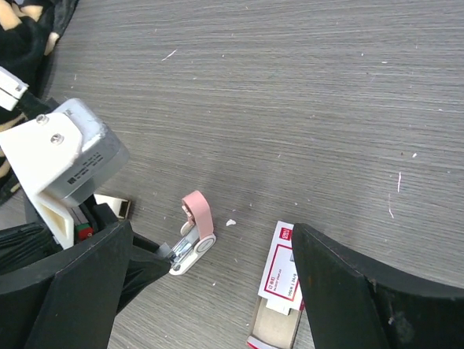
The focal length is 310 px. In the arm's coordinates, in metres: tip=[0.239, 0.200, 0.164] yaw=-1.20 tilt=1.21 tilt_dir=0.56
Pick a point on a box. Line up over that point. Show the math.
Box: pixel (279, 303)
Where the gripper would land: (288, 254)
Offset right in the picture ≈ -0.010 m
Offset up in the picture ≈ -0.040 m
Picture right, in the arm's axes = (cos(yaw), sin(yaw)) = (cos(-1.20), sin(-1.20)) = (0.362, -0.932)
Picture up, in the arm's axes = (-sin(yaw), cos(yaw)) = (0.932, 0.362)
Move = offset right × picture right + offset up × picture up = -0.010 × (0.362, -0.932) + (-0.040) × (0.932, 0.362) = (-0.041, -0.005) m
Goal = tip + move = (0.239, 0.200) + (-0.041, -0.005) = (0.198, 0.195) m
Distance to move = √((-0.041)² + (-0.005)²) = 0.041 m
Lined up already (within 0.02 m)? 0.041 ≥ 0.02, so no
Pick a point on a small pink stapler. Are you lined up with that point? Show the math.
Small pink stapler: pixel (199, 238)
Where the gripper would land: (288, 254)
Offset right in the picture ≈ -0.085 m
Offset up in the picture ≈ 0.019 m
Picture right, in the arm's axes = (cos(yaw), sin(yaw)) = (cos(-1.20), sin(-1.20)) = (0.362, -0.932)
Picture up, in the arm's axes = (-sin(yaw), cos(yaw)) = (0.932, 0.362)
Move = offset right × picture right + offset up × picture up = -0.085 × (0.362, -0.932) + 0.019 × (0.932, 0.362) = (-0.013, 0.086) m
Goal = tip + move = (0.239, 0.200) + (-0.013, 0.086) = (0.226, 0.286) m
Distance to move = √((-0.013)² + 0.086²) = 0.087 m
Lined up (within 0.02 m)? 0.087 ≥ 0.02, so no
